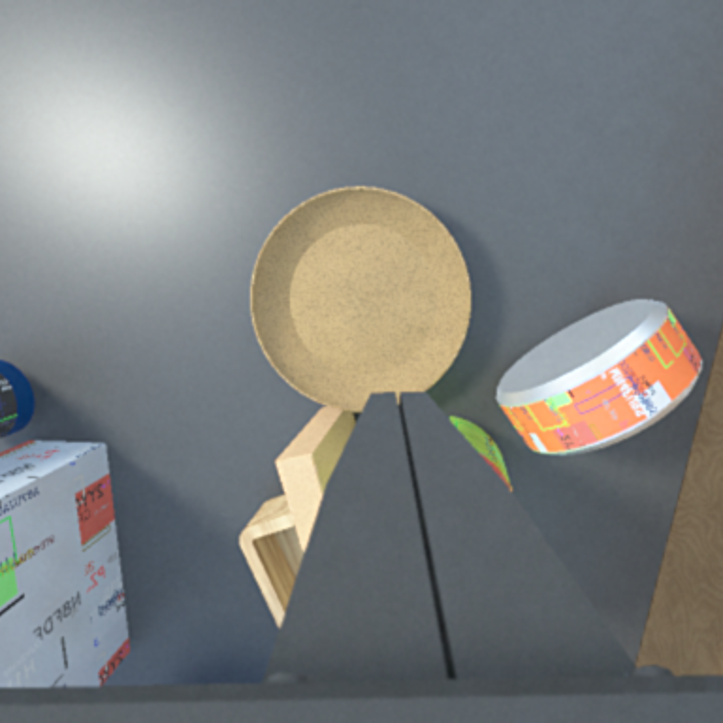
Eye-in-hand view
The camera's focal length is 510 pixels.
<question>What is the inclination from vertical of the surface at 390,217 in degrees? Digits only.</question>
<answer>50</answer>
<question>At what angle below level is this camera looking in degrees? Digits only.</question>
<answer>76</answer>
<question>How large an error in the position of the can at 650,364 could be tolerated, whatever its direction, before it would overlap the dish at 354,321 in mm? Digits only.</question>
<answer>26</answer>
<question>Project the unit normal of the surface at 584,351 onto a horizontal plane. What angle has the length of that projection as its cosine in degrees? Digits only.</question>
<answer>0</answer>
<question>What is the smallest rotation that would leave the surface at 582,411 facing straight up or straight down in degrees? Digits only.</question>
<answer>20</answer>
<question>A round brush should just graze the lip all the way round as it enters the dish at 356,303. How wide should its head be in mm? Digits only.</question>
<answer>120</answer>
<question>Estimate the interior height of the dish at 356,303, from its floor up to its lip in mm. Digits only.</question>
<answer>18</answer>
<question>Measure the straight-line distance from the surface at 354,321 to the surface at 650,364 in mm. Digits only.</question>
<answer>153</answer>
